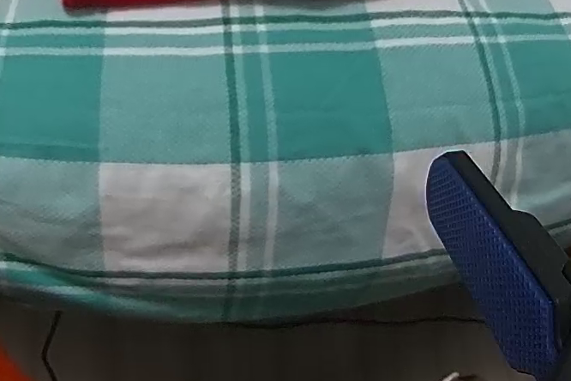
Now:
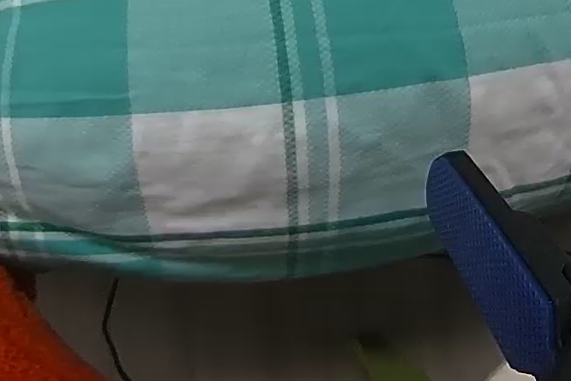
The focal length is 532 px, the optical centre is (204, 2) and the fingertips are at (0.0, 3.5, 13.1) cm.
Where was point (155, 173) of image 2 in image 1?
[117, 215]
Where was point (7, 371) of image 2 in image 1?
out of view
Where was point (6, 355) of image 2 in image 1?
out of view
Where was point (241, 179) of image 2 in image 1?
[192, 226]
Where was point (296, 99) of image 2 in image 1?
[243, 161]
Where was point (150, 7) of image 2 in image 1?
[123, 72]
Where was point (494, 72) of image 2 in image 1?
[416, 150]
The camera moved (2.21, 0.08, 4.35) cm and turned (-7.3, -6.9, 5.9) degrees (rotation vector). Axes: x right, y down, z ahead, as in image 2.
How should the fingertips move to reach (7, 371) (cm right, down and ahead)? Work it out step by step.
Match in image 1: out of view, so can't triangulate
Depth ≈ 19.3 cm
Right of the camera ≈ -9.3 cm
Down from the camera ≈ 17.3 cm
From the fingertips = (right, down, depth) − fingertips = (-9.3, 17.3, 19.3) − (0.0, 3.5, 13.1) = (-9.3, 13.8, 6.2) cm
Would closing now pinch that exact spot? no
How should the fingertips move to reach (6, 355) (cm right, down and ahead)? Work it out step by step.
Match in image 1: out of view, so can't triangulate
Depth ≈ 20.1 cm
Right of the camera ≈ -9.5 cm
Down from the camera ≈ 17.0 cm
From the fingertips = (right, down, depth) − fingertips = (-9.5, 17.0, 20.1) − (0.0, 3.5, 13.1) = (-9.5, 13.5, 7.0) cm
Would closing now pinch that exact spot? no
